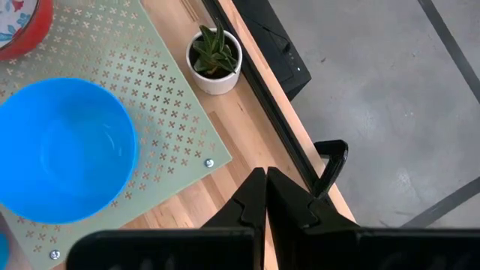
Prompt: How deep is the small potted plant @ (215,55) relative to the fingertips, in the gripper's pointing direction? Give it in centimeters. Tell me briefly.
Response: Estimated 23.8 centimeters.

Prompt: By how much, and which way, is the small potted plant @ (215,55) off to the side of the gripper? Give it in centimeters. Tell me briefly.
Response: Close to 4.9 centimeters to the left.

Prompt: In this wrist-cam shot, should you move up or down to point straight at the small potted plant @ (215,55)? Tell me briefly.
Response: Needs to go up.

